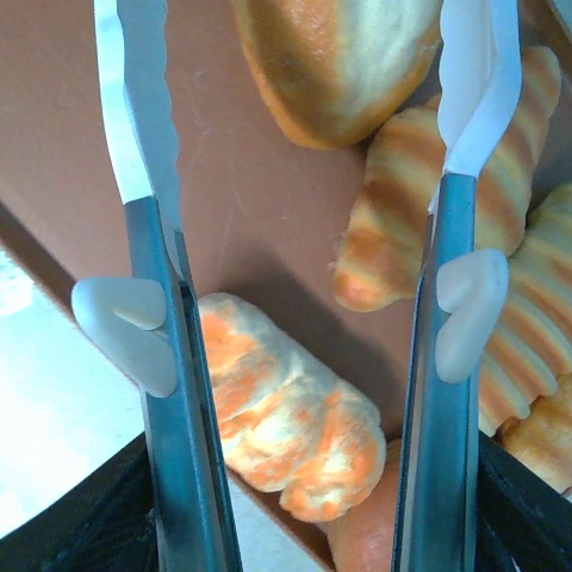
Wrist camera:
Am I closer to the tray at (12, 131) or to the croissant at (300, 434)?
croissant
